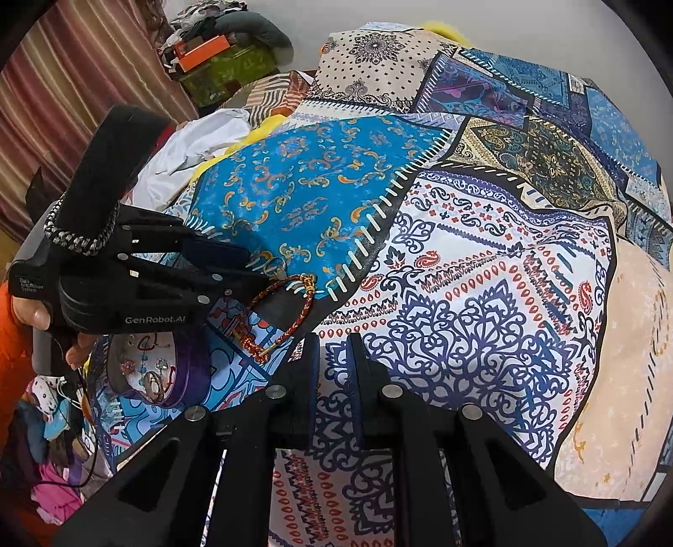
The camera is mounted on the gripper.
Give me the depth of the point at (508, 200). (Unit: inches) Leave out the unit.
6.0
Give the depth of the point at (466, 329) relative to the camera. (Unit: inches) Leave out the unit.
4.6
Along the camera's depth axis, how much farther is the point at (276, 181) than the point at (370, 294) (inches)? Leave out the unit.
2.8
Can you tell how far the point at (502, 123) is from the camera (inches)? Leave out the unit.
8.7
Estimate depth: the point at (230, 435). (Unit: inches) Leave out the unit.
2.5
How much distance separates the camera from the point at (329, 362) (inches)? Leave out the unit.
5.0
